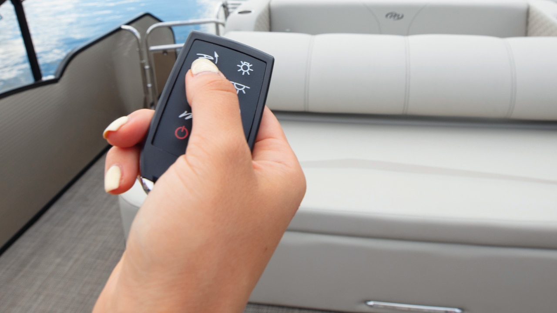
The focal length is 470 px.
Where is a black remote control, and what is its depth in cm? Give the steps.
Pixel: (179, 110)
Edge pixels: (139, 162), (254, 49)
Size in pixels = √((254 − 139)² + (162 − 49)²) = 161 px
Real size ≈ 7.2 cm
Depth = focal length × real size ÷ size in pixels = 470 × 7.2 ÷ 161 = 21.0 cm
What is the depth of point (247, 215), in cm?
16.7
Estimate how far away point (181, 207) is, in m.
0.155
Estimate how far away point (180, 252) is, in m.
0.150
